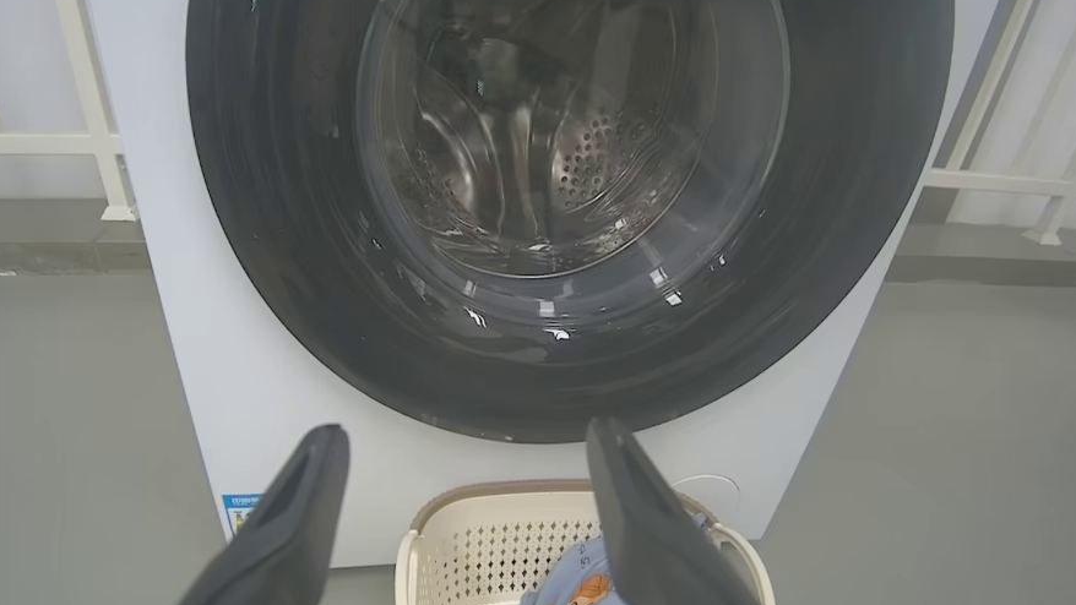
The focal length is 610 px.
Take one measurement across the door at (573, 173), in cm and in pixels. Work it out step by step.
Physical size ~ 45.5 cm
Endpoints: (204, 173), (916, 173)
Size in the image = 916 - 204 = 712 px
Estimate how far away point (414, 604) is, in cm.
47.8
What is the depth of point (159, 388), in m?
0.851
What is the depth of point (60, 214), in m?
1.145
